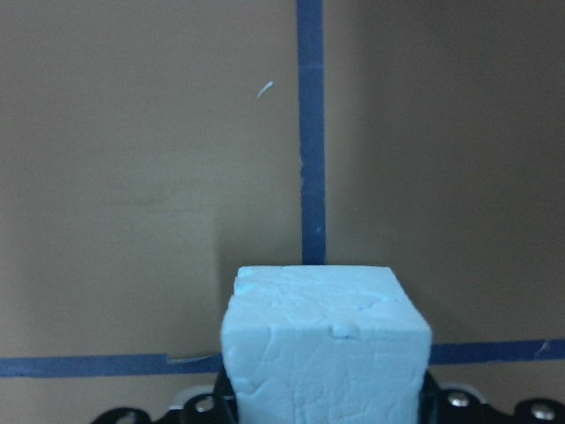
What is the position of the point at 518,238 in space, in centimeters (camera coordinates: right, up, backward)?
(9.8, -1.1, -17.1)

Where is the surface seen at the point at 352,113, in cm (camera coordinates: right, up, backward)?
(2.7, 3.9, -16.1)

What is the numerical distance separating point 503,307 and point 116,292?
0.544 ft

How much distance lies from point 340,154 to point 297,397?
92 mm

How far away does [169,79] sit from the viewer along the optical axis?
15.8cm

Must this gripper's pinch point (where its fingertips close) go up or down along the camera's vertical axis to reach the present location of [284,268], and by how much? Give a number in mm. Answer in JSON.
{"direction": "up", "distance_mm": 36}

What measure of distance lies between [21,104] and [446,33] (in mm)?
167

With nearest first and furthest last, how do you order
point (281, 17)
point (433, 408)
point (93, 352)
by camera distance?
point (433, 408) → point (281, 17) → point (93, 352)

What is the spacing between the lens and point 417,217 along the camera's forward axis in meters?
0.169

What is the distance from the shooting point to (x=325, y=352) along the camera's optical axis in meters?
0.116

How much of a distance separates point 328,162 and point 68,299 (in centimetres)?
12.4

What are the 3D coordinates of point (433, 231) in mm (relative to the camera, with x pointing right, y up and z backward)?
(62, -8, -170)

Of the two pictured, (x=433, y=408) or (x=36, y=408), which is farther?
(x=36, y=408)

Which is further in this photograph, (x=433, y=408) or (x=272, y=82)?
(x=272, y=82)

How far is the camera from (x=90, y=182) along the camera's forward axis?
0.541 feet

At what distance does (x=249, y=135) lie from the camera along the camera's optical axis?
16.2 centimetres

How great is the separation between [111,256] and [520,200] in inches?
6.72

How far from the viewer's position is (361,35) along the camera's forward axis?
0.156 m

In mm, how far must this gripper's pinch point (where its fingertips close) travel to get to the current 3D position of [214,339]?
46

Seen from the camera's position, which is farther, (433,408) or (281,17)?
(281,17)

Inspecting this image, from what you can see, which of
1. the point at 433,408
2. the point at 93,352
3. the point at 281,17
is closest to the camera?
the point at 433,408

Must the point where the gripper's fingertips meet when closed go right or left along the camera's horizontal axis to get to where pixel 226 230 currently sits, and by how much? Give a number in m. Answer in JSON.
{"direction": "left", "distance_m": 0.037}

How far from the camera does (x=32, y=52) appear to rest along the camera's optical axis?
0.156m

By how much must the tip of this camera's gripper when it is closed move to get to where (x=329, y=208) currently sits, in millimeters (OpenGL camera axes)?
(6, 59, -8)

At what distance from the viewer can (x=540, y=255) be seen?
0.566ft

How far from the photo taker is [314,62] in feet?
0.518

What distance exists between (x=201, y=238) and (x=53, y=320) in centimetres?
7.4
